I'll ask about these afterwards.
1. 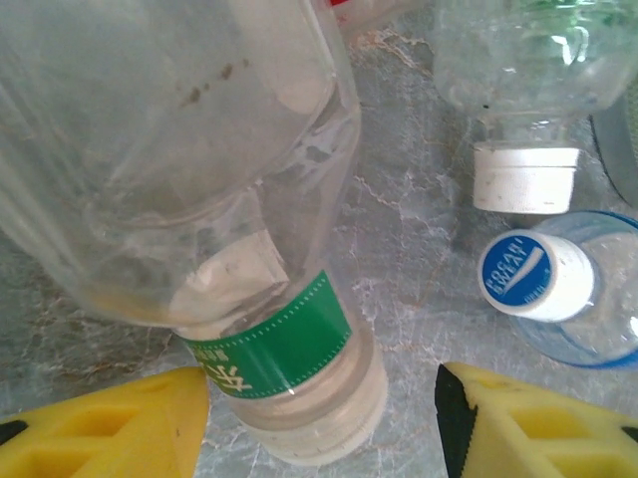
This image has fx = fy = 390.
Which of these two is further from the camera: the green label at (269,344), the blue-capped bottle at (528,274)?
blue-capped bottle

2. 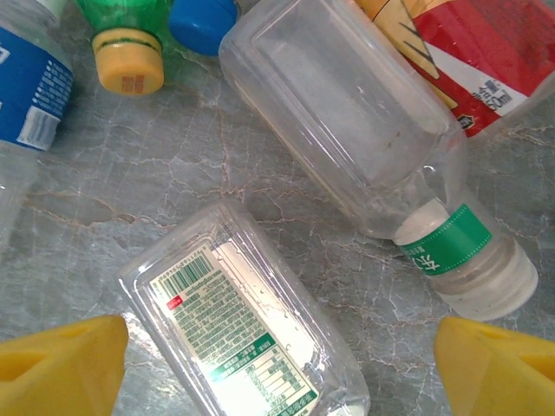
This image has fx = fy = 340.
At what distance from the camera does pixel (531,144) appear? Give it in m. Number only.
0.179

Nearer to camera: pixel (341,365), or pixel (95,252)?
pixel (341,365)

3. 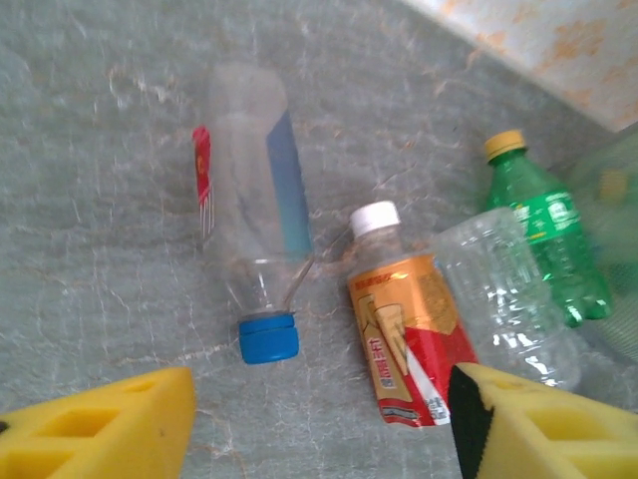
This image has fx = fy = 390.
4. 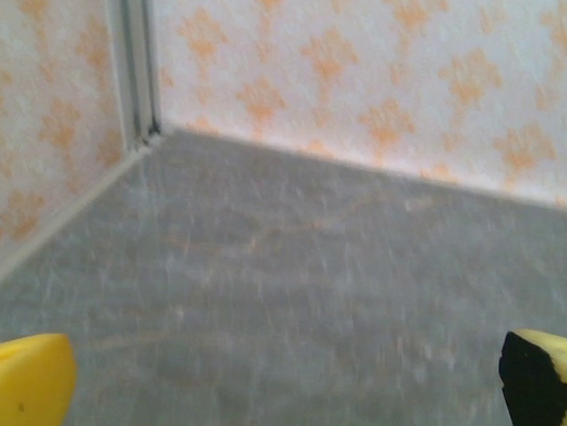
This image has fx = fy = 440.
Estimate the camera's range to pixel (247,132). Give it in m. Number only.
0.523

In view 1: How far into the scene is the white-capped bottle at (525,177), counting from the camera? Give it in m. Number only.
0.123

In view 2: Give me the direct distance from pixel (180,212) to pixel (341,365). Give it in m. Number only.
0.114

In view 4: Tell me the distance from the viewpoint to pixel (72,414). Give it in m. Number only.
0.229

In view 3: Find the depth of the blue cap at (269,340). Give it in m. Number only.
0.194

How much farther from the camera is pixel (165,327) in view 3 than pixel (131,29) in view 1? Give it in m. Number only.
0.122

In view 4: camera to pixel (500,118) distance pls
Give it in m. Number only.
0.439

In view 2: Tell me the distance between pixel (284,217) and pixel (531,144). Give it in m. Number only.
0.138

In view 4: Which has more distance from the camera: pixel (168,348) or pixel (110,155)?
pixel (110,155)

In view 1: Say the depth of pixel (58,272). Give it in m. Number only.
0.090

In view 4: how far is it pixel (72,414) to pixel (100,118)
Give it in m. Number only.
0.335

